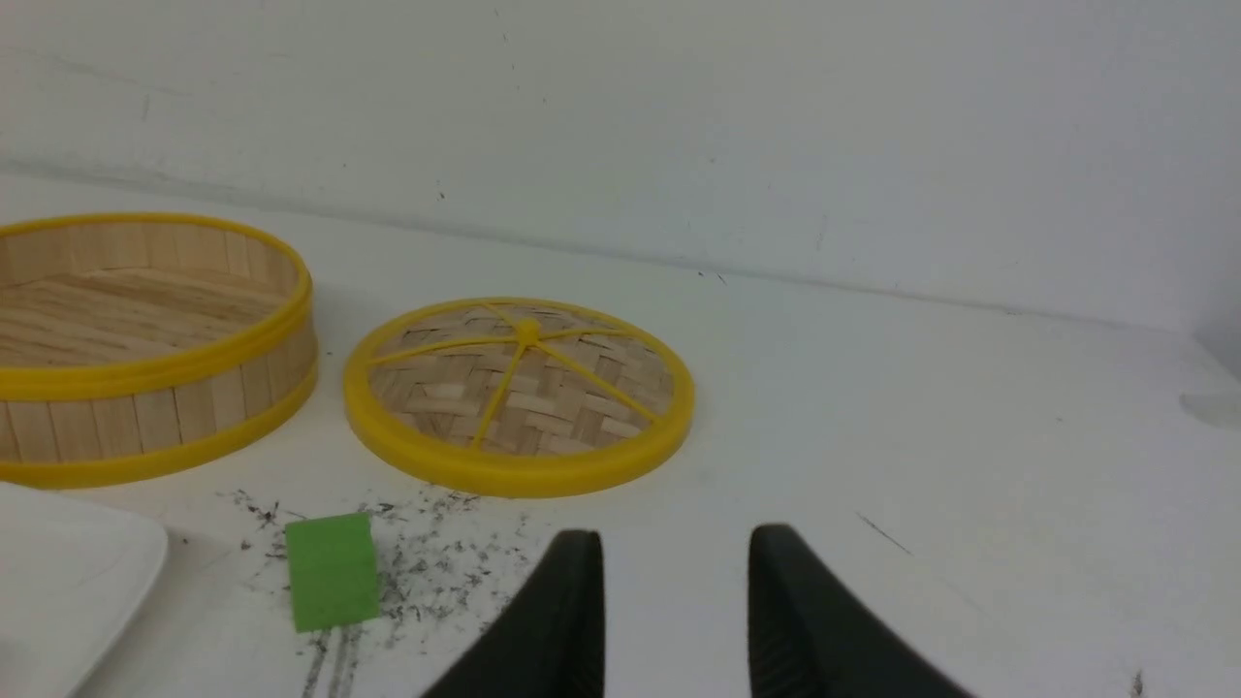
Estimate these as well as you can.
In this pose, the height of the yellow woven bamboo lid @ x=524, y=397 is 4.0 cm.
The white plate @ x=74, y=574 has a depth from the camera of 38.6 cm.
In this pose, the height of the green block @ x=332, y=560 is 3.5 cm.
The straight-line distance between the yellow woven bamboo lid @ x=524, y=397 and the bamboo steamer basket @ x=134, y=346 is 23.4 cm.
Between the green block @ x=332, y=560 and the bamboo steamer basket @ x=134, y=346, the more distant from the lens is the bamboo steamer basket.
